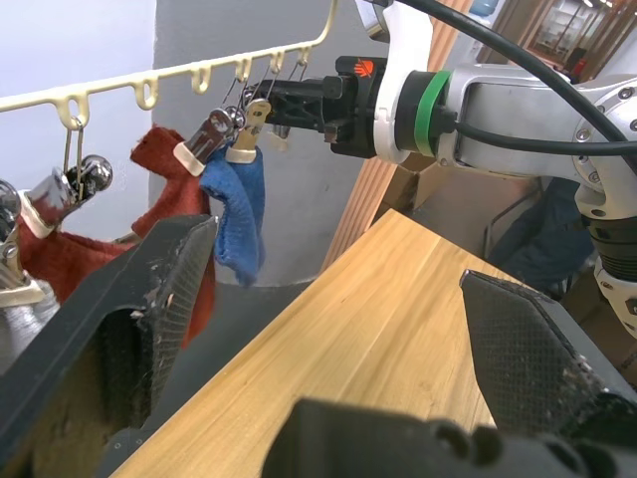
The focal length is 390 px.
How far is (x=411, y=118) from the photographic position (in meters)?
0.217

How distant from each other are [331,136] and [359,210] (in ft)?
1.154

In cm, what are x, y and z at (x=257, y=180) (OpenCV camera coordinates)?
(-3.7, -3.6, 24.3)

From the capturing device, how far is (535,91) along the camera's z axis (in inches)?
7.45

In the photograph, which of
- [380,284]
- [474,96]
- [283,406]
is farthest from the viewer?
[380,284]

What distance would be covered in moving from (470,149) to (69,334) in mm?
212

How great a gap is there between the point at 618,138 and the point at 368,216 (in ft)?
1.370

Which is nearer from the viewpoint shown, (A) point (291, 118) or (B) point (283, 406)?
(A) point (291, 118)

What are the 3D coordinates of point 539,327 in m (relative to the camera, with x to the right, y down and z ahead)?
(0.043, 0.017, 0.076)

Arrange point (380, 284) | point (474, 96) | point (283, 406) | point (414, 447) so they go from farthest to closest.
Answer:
point (380, 284)
point (283, 406)
point (474, 96)
point (414, 447)

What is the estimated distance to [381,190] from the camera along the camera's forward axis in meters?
0.543

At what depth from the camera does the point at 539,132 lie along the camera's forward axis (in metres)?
0.196

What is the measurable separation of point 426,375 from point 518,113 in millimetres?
324

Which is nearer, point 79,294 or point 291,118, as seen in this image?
point 79,294

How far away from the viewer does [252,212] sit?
0.243 meters

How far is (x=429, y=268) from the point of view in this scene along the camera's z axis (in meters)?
0.571

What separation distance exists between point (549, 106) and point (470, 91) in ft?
0.128

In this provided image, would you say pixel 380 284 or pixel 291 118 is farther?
pixel 380 284

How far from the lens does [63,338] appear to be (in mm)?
59

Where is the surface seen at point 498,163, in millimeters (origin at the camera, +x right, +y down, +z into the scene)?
(100, -42, 217)

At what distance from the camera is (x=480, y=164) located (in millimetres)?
221

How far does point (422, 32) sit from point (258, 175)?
0.127m

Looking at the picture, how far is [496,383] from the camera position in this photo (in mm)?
88
